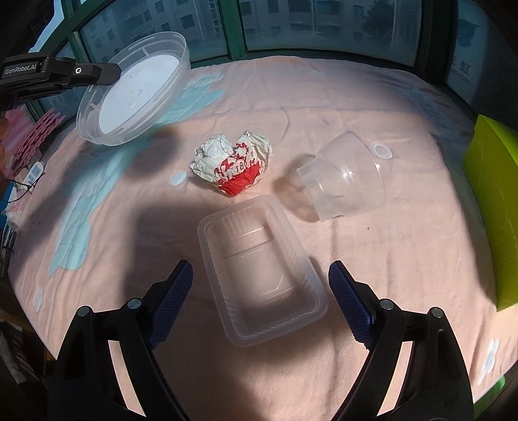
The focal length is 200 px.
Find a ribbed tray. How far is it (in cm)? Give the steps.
Position in the image: (259, 272)
Edge pixels: (211, 288), (306, 251)
Apparent size = √((306 − 211)² + (288 − 251)²) = 102 px
Real size ≈ 7.3 cm
Depth = focal length × real size / apparent size = 200 × 7.3 / 102 = 14.3 cm
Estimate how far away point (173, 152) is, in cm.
22.9
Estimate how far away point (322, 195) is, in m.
0.130
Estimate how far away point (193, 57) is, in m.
0.473
